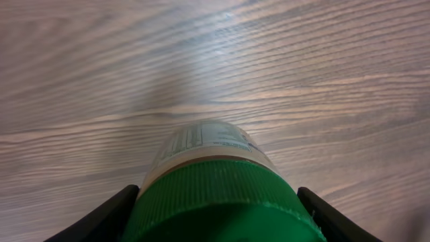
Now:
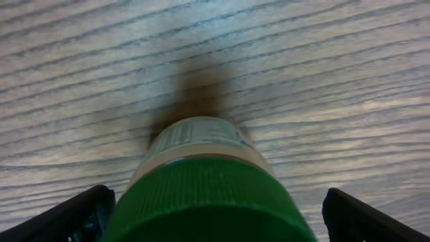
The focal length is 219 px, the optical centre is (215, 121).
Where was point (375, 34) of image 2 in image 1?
[368, 47]
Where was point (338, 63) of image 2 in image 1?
[354, 58]
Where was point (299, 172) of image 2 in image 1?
[338, 107]
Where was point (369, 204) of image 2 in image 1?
[368, 125]
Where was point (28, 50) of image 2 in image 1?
[235, 51]
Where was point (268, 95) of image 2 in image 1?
[325, 71]
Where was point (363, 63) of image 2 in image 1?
[364, 59]
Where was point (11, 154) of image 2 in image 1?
[219, 96]
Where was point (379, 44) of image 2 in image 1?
[369, 51]
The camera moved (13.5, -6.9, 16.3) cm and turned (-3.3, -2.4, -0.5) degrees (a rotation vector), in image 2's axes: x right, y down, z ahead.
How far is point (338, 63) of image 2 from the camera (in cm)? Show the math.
In image 1: (354, 58)
Lens distortion: small
With the camera's turn undone = (354, 58) rotated by (3.3, 2.4, 0.5) degrees = (371, 43)
Parallax in x = 371 - 338 = 33 px
Pixels from centre = 371 - 215 = 156 px
Depth = (focal length * move right - pixels from centre * move ahead) / parallax = (219 * 13.5 - 156 * 16.3) / 33 = (2956.5 - 2542.8) / 33 = 413.7 / 33 = 12.5 cm
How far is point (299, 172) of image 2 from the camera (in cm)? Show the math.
In image 1: (338, 107)
Lens distortion: small
With the camera's turn undone = (338, 107) rotated by (3.3, 2.4, 0.5) degrees = (351, 95)
Parallax in y = 95 - 172 = -77 px
Pixels from centre = 95 - 121 = -26 px
Depth = (focal length * move down - pixels from centre * move ahead) / parallax = (219 * (-6.9) - (-26) * 16.3) / (-77) = (-1511.1 - (-423.8)) / (-77) = -1087.3 / (-77) = 14.1 cm
